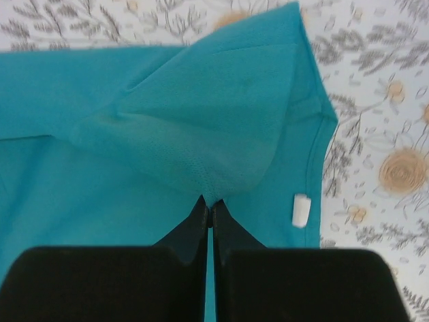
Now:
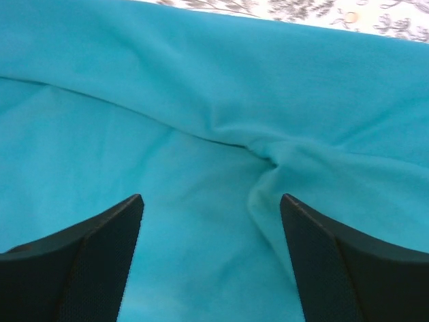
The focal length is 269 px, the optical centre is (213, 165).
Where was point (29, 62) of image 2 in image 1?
out of view
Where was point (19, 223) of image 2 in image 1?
out of view
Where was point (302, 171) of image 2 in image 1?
[133, 217]
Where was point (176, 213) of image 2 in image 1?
hidden
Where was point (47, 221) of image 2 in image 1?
out of view
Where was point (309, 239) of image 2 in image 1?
on the gripper
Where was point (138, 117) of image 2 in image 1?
out of view
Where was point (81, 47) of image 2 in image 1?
out of view
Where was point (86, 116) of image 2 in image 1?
out of view
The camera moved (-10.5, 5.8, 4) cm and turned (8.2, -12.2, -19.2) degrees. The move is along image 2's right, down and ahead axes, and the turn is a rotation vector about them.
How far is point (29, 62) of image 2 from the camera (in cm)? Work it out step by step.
In image 1: out of view, so can't triangulate
Estimated depth ~ 27.8 cm
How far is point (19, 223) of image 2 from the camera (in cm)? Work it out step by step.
In image 1: out of view, so can't triangulate
Estimated depth ~ 28.0 cm
